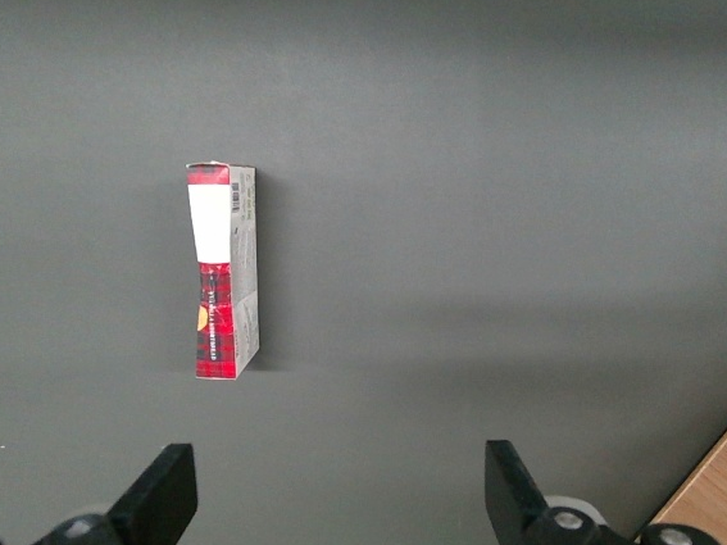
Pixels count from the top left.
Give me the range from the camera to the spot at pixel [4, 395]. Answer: 58 centimeters, roughly.
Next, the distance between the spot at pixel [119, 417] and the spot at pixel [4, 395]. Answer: They're about 13 centimeters apart.
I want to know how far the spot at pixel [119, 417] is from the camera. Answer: 58 centimeters from the camera.
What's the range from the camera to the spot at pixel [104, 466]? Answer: About 60 centimeters from the camera.
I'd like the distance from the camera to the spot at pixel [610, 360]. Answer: It's 56 centimeters away.
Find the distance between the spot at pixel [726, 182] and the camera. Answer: Maybe 52 centimeters.
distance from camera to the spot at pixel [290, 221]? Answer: The depth is 54 centimeters.
